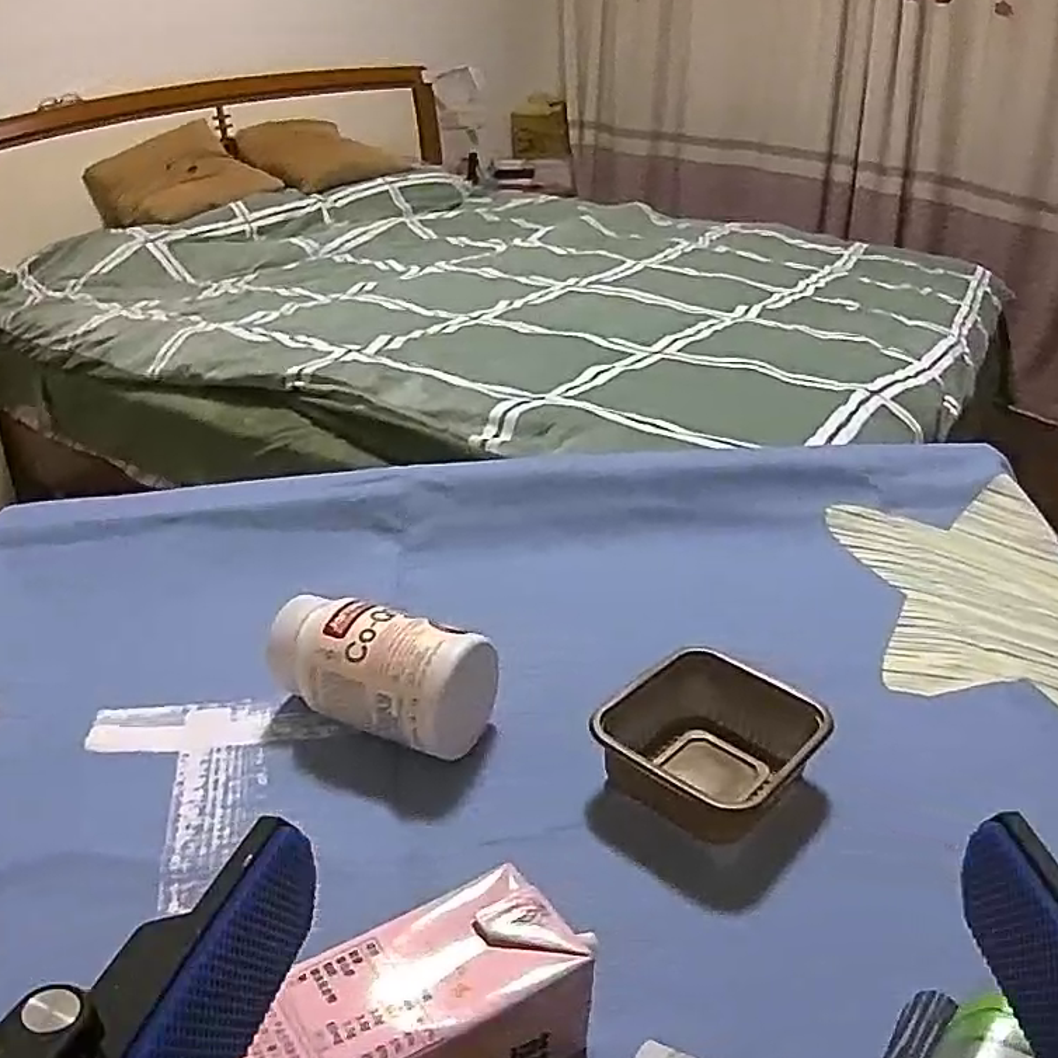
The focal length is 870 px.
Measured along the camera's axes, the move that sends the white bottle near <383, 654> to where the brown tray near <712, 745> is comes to 116 mm right, 36 mm down and 34 mm forward.
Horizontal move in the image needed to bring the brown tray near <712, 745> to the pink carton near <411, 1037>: left.
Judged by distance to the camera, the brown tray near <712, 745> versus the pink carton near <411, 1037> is farther.
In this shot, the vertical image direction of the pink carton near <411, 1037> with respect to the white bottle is down.
